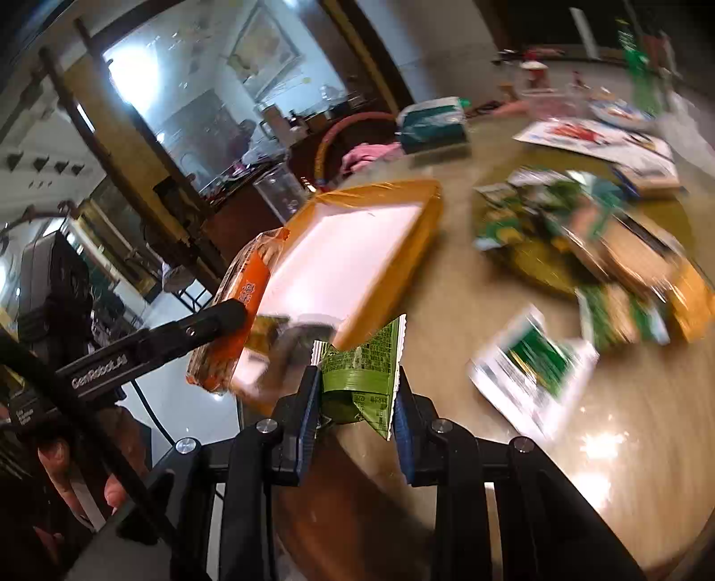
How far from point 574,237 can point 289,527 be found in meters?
0.332

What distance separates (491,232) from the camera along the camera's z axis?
0.698ft

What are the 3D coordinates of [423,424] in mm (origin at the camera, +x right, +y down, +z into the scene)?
(22, 39, 79)

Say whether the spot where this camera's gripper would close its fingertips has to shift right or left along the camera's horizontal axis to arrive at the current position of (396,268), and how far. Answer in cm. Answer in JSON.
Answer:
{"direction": "right", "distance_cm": 3.2}

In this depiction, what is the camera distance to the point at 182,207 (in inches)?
41.40

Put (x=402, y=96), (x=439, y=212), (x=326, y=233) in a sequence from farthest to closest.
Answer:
1. (x=402, y=96)
2. (x=326, y=233)
3. (x=439, y=212)

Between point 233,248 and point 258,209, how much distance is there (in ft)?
0.708

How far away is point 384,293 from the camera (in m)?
0.208

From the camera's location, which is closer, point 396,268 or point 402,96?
point 396,268

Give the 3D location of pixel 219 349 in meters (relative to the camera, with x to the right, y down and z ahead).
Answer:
(-0.077, 0.027, 0.142)

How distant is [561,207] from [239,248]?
1.264 metres

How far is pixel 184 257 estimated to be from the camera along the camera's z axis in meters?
1.121

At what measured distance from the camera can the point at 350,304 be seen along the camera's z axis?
0.885 ft

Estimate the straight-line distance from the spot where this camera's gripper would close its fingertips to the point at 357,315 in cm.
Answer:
6.6

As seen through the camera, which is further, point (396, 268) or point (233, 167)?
point (233, 167)

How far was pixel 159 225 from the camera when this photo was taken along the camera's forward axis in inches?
40.17

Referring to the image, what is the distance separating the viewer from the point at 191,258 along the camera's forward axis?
3.743 feet

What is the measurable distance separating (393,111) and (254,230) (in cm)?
111.8

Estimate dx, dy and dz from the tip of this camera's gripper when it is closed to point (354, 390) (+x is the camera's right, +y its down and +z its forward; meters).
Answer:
(-0.001, -0.003, -0.030)

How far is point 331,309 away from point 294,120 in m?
1.344

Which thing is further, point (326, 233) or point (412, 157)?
point (412, 157)

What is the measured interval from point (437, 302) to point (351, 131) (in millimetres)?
1368

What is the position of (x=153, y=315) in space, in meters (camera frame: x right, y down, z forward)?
(-3.133, 0.209, 3.469)

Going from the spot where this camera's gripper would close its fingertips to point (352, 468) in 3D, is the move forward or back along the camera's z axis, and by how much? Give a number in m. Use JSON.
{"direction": "forward", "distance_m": 0.060}

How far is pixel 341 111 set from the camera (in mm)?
1233

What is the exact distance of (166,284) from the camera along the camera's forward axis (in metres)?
1.815

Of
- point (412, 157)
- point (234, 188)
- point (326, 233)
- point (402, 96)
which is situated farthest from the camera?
point (402, 96)
